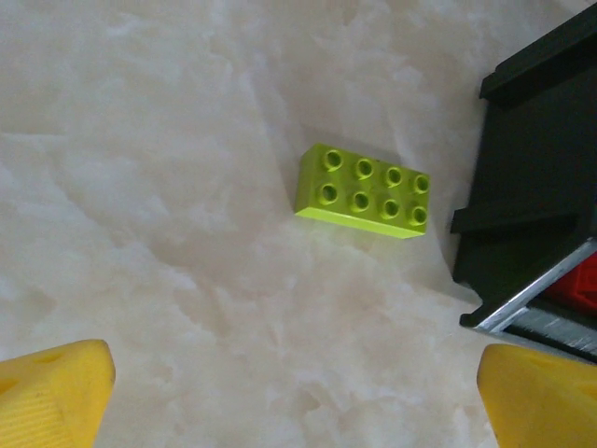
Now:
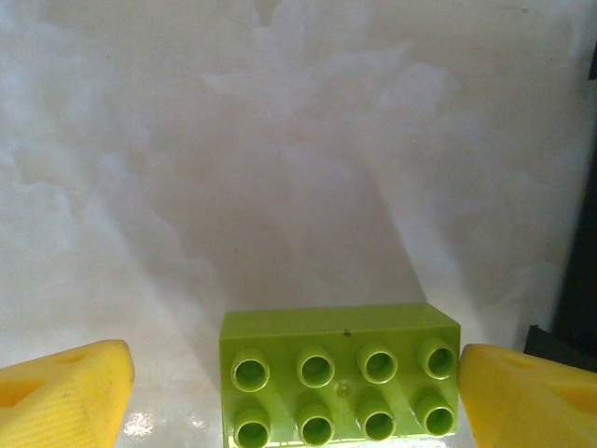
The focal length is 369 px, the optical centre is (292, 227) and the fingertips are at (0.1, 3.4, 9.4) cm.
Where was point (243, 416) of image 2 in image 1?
[326, 181]
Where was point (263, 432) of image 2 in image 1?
[333, 195]
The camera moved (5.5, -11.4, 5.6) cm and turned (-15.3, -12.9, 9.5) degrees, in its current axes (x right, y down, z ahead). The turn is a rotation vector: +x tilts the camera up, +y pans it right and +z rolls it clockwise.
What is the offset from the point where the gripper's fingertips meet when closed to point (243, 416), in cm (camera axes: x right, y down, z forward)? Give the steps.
Match in image 1: (326, 181)
Lens distortion: small
Without the rotation = (326, 181) rotated by (15.3, 12.9, -9.5) degrees = (401, 57)
Disparity in y = 57 - 416 = -359 px
Pixels from centre = 57 - 227 = -170 px
Depth = (focal length * move down - pixels from centre * move ahead) / disparity = (369 * (-11.4) - (-170) * 5.6) / (-359) = (-4206.6 - (-952)) / (-359) = -3254.6 / (-359) = 9.1 cm
Right of the camera = (x - centre x) * depth / focal length = (243 - 292) * 9.1 / 369 = -1.2 cm
Down from the camera = (y - centre y) * depth / focal length = (416 - 227) * 9.1 / 369 = 4.7 cm
Offset = (right, down, depth) - fingertips = (-1.2, 4.7, 9.1) - (0.1, 3.4, 9.4) = (-1.3, 1.3, -0.3) cm
If I closed now, would that point be between the fingertips? maybe
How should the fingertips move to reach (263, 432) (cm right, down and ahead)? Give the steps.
Match in image 1: (333, 195)
Lens distortion: small
Without the rotation = (333, 195) rotated by (15.3, 12.9, -9.5) degrees = (411, 71)
Disparity in y = 71 - 432 = -361 px
Pixels from centre = 71 - 227 = -156 px
Depth = (focal length * move down - pixels from centre * move ahead) / disparity = (369 * (-11.4) - (-156) * 5.6) / (-361) = (-4206.6 - (-873.6)) / (-361) = -3333 / (-361) = 9.2 cm
Right of the camera = (x - centre x) * depth / focal length = (263 - 292) * 9.2 / 369 = -0.7 cm
Down from the camera = (y - centre y) * depth / focal length = (432 - 227) * 9.2 / 369 = 5.1 cm
Offset = (right, down, depth) - fingertips = (-0.7, 5.1, 9.2) - (0.1, 3.4, 9.4) = (-0.8, 1.7, -0.2) cm
If I closed now, would that point be between the fingertips? maybe
